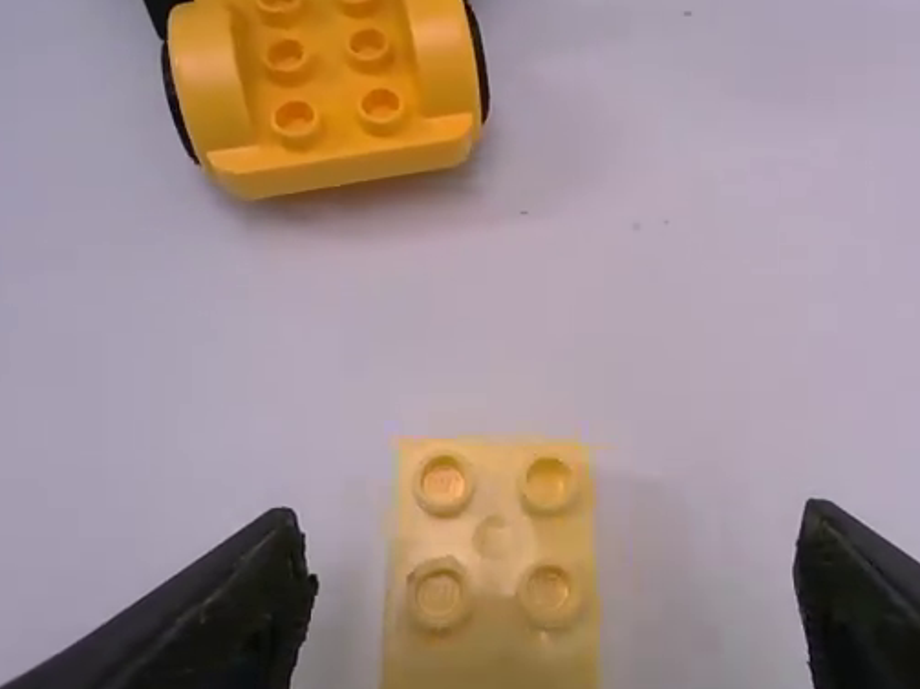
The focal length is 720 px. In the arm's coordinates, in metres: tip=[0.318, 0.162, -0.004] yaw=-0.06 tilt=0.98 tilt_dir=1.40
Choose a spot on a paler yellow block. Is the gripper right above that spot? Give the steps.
Paler yellow block: at (491, 631)
Going straight down, the gripper lands at: (538, 561)
Offset right in the picture ≈ -0.006 m
Offset up in the picture ≈ -0.009 m
Picture right, in the arm's axes = (cos(yaw), sin(yaw)) = (cos(-0.06), sin(-0.06)) = (0.998, -0.060)
Picture up, in the arm's axes = (-sin(yaw), cos(yaw)) = (0.060, 0.998)
Move = offset right × picture right + offset up × picture up = -0.006 × (0.998, -0.060) + (-0.009) × (0.060, 0.998) = (-0.007, -0.009) m
New position = tip + move = (0.318, 0.162) + (-0.007, -0.009) = (0.311, 0.153) m
Distance to move = √((-0.007)² + (-0.009)²) = 0.011 m
Lined up (within 0.02 m)? 0.011 < 0.02, so yes
